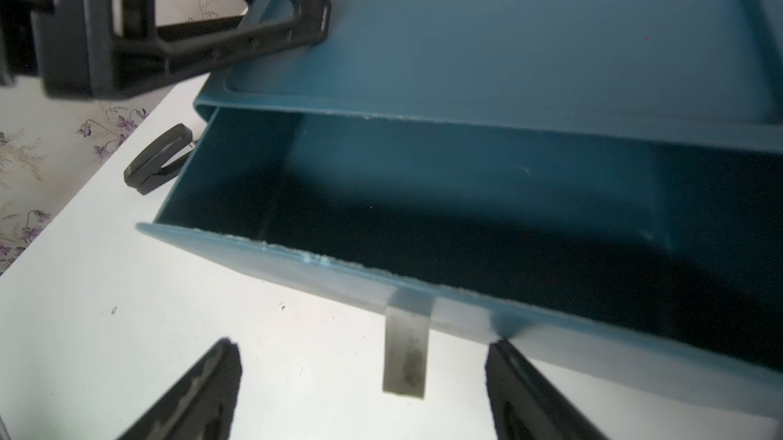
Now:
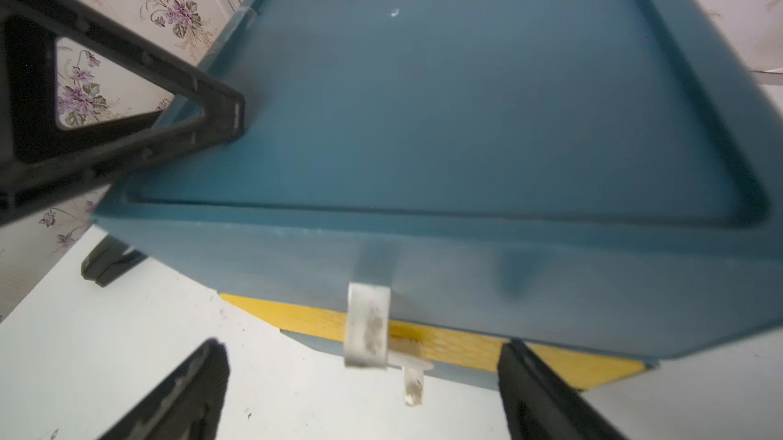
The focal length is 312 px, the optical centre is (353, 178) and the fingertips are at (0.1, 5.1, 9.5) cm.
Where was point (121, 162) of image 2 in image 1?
[236, 49]
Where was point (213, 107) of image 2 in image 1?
[306, 8]
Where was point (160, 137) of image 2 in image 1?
[265, 30]
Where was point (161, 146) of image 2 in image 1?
[263, 40]
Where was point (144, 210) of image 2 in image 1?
[242, 101]
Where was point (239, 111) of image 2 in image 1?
[326, 14]
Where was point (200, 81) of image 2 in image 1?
out of view
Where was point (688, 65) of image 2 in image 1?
out of view
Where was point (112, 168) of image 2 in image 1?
[231, 53]
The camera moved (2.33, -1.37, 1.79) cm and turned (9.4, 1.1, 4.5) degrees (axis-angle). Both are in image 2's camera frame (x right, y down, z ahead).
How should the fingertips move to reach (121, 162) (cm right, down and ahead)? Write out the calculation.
Same point in image 1: (236, 49)
Lens distortion: small
Corrected for the turn = (236, 49) rotated by (-9.4, -1.1, -4.5) degrees = (228, 114)
Shift in x = 228 - 121 = 107 px
Pixels from centre = 228 - 353 = -125 px
Depth = (focal length · move right - pixels from centre · move ahead) / shift = (312 · 2.33 - (-125) · 1.79) / 107 = (726.96 - (-223.75)) / 107 = 950.71 / 107 = 8.9 cm
Right of the camera = (x - centre x) · depth / focal length = (121 - 353) · 8.9 / 312 = -6.6 cm
Down from the camera = (y - centre y) · depth / focal length = (162 - 178) · 8.9 / 312 = -0.5 cm
Offset = (right, down, depth) - fingertips = (-6.6, -0.5, 8.9) - (0.1, 5.1, 9.5) = (-6.7, -5.6, -0.6) cm
Between the fingers? no
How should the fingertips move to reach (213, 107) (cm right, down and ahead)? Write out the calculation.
Same point in image 1: (306, 8)
Lens distortion: small
Corrected for the turn = (306, 8) rotated by (-9.4, -1.1, -4.5) degrees = (293, 73)
Shift in x = 293 - 213 = 80 px
Pixels from centre = 293 - 353 = -60 px
Depth = (focal length · move right - pixels from centre · move ahead) / shift = (312 · 2.33 - (-60) · 1.79) / 80 = (726.96 - (-107.4)) / 80 = 834.36 / 80 = 10.4 cm
Right of the camera ≈ -4.7 cm
Down from the camera ≈ -2.2 cm
Offset = (right, down, depth) - fingertips = (-4.7, -2.2, 10.4) - (0.1, 5.1, 9.5) = (-4.8, -7.3, 0.9) cm
Between the fingers? no
